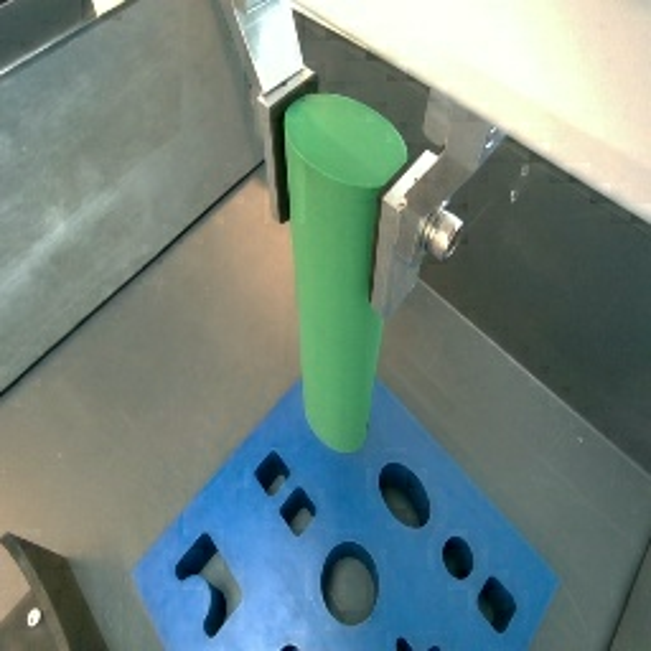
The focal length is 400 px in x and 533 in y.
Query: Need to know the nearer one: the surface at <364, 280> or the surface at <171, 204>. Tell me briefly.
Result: The surface at <364, 280>, by the look of it.
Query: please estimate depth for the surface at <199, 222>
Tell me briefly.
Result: Maybe 525 mm.
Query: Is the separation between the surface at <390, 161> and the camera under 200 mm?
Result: yes
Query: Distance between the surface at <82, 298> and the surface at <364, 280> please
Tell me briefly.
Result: About 437 mm.
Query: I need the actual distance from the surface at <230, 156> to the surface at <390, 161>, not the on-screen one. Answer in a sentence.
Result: My estimate is 470 mm.
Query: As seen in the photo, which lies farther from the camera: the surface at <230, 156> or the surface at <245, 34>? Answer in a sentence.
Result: The surface at <230, 156> is further away.
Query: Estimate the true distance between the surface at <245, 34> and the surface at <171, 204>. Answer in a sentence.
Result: I get 428 mm.
